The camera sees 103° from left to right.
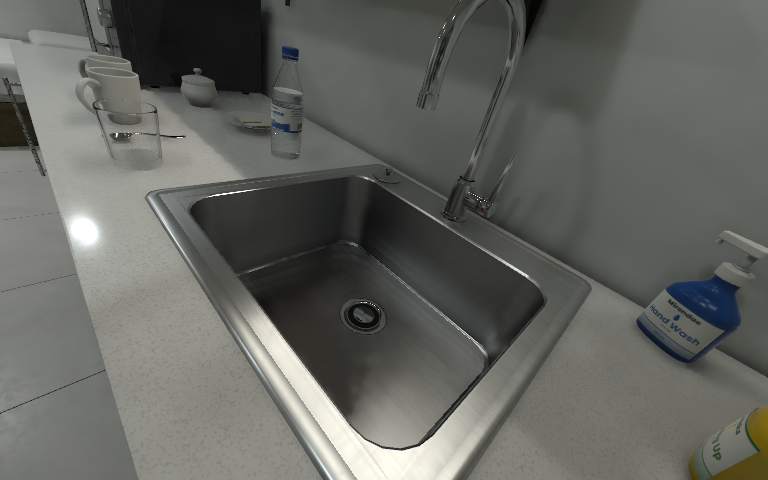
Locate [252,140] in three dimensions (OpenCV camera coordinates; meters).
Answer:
(-0.318, -0.240, 0.740)

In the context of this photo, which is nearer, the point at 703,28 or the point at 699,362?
the point at 703,28

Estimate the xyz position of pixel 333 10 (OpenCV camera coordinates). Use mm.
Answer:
(-134, -607, 811)

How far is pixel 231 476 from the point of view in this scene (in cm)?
20.8

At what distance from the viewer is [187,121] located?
29.53 inches

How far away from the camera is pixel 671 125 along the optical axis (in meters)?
0.427

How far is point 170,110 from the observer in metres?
0.789

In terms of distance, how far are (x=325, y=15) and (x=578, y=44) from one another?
2.173 ft

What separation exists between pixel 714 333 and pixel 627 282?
141mm

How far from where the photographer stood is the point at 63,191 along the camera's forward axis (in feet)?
1.383

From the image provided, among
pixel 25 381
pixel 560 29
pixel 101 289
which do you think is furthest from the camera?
pixel 25 381

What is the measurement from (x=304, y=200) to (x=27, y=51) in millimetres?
1112

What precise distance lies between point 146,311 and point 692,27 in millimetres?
717

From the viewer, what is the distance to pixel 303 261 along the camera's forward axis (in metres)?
0.674

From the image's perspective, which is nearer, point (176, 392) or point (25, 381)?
point (176, 392)

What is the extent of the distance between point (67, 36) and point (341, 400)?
145.34 inches

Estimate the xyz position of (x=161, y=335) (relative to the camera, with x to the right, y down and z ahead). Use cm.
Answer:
(-20.4, 8.7, 28.0)

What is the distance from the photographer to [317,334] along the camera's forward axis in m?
0.523

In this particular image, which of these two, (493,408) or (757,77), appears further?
(757,77)

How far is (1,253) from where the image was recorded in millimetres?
1403

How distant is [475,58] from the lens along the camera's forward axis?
0.588 m

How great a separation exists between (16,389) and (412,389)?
1.352 meters

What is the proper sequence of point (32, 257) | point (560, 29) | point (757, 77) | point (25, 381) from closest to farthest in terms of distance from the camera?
point (757, 77) → point (560, 29) → point (25, 381) → point (32, 257)
